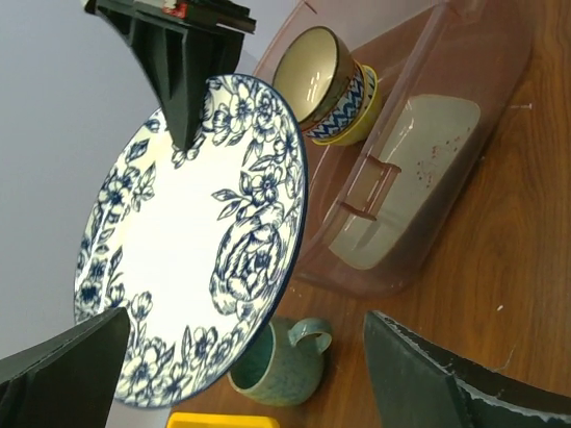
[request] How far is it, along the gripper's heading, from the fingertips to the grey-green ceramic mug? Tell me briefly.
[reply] About 4.5 in.
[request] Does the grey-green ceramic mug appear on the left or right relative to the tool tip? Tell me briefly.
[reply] My answer: right.
